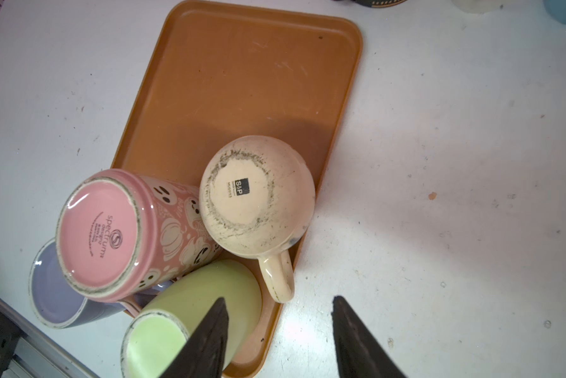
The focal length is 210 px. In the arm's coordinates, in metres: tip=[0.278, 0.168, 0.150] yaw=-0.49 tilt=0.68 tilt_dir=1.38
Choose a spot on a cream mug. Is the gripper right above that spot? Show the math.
Cream mug: pixel (257, 189)
Going straight down, the gripper lands at: (303, 260)
Offset right in the image ≈ -0.022 m
Offset up in the image ≈ 0.058 m
Image right, in the arm's axes = (cos(yaw), sin(yaw)) = (cos(-0.49), sin(-0.49)) = (0.882, -0.471)
Image up, in the arm's axes = (-sin(yaw), cos(yaw)) = (0.471, 0.882)
Move = offset right × image right + offset up × image up = -0.022 × (0.882, -0.471) + 0.058 × (0.471, 0.882) = (0.008, 0.062) m
Goal = tip + move = (0.278, 0.168) + (0.008, 0.062) = (0.286, 0.230) m
Distance to move = √(0.008² + 0.062²) = 0.063 m
Lined up (within 0.02 m)? 0.063 ≥ 0.02, so no
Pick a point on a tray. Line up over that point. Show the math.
Tray: pixel (248, 70)
Going straight down, the gripper lands at: (303, 260)
Offset right in the image ≈ -0.060 m
Offset up in the image ≈ 0.214 m
Image right, in the arm's axes = (cos(yaw), sin(yaw)) = (cos(-0.49), sin(-0.49)) = (0.882, -0.471)
Image up, in the arm's axes = (-sin(yaw), cos(yaw)) = (0.471, 0.882)
Move = offset right × image right + offset up × image up = -0.060 × (0.882, -0.471) + 0.214 × (0.471, 0.882) = (0.048, 0.217) m
Goal = tip + move = (0.278, 0.168) + (0.048, 0.217) = (0.326, 0.385) m
Distance to move = √(0.048² + 0.217²) = 0.222 m
Already lined up (within 0.02 m)? 0.222 ≥ 0.02, so no
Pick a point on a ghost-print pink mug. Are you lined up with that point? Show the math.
Ghost-print pink mug: pixel (133, 238)
Going straight down, the gripper lands at: (303, 260)
Offset right in the image ≈ -0.099 m
Offset up in the image ≈ 0.028 m
Image right, in the arm's axes = (cos(yaw), sin(yaw)) = (cos(-0.49), sin(-0.49)) = (0.882, -0.471)
Image up, in the arm's axes = (-sin(yaw), cos(yaw)) = (0.471, 0.882)
Move = offset right × image right + offset up × image up = -0.099 × (0.882, -0.471) + 0.028 × (0.471, 0.882) = (-0.074, 0.071) m
Goal = tip + move = (0.278, 0.168) + (-0.074, 0.071) = (0.204, 0.239) m
Distance to move = √((-0.074)² + 0.071²) = 0.103 m
Lined up (within 0.02 m)? 0.103 ≥ 0.02, so no
